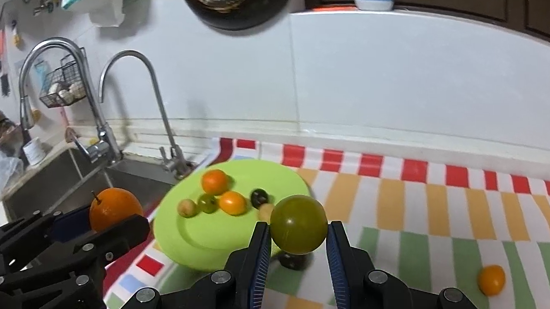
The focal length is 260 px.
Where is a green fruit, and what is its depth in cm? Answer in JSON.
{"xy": [298, 227], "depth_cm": 11.2}
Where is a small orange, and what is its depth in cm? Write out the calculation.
Location: (215, 181)
Endpoints: (200, 182), (229, 182)
Size in the image = 229 - 200 = 29 px
Physical size ≈ 4.4 cm
Distance from the camera = focal length × physical size / size in the image = 260 × 4.4 / 29 = 39.4 cm
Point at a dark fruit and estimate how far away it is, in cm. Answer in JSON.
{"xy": [258, 196], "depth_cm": 33.0}
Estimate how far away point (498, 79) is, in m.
0.287
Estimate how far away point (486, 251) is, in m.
0.237
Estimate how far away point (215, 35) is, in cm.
39.6
